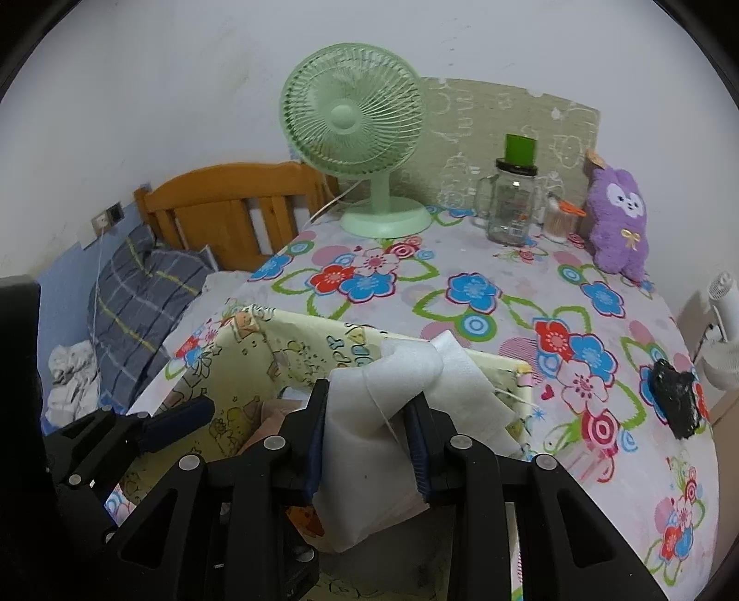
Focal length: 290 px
Please report the distance between the lens and the spot at pixel (x=225, y=256).
1) 1.854 m
2) 0.879 m
3) 3.913 m
Answer:
2
How far is the spot at pixel (x=307, y=135) away from the spot at pixel (x=160, y=321)?
1) 0.371 m
2) 0.661 m
Answer:
2
Length of the straight line joining the spot at pixel (x=436, y=260) and the spot at pixel (x=440, y=328)?
1) 0.087 m
2) 0.145 m
Answer:
2
Along the viewing direction, how far away is the spot at pixel (x=298, y=197)?
1) 1.150 m
2) 0.672 m
Answer:
2
Which of these is closer to the viewer: the spot at pixel (x=440, y=328) or the spot at pixel (x=160, y=321)?
1) the spot at pixel (x=440, y=328)
2) the spot at pixel (x=160, y=321)
Answer:
1
Need to know the nearer one: the spot at pixel (x=307, y=135) or the spot at pixel (x=577, y=320).
1) the spot at pixel (x=307, y=135)
2) the spot at pixel (x=577, y=320)
Answer:
2
distance from camera to the spot at pixel (x=436, y=260)?
1) 0.410 m
2) 0.288 m
Answer:
1
